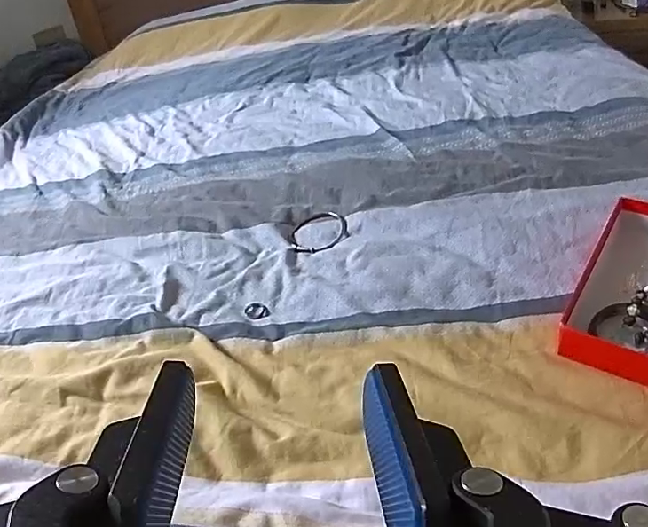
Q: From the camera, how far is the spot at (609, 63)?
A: 950 mm
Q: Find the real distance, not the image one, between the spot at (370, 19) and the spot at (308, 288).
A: 1180 mm
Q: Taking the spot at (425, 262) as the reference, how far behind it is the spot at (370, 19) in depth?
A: 913 mm
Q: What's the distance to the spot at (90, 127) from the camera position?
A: 1229 mm
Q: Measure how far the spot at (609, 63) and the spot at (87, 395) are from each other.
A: 1073 mm
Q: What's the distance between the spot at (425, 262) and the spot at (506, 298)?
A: 102 mm
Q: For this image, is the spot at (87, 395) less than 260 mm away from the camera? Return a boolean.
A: false
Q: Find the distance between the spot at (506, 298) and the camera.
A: 505 mm
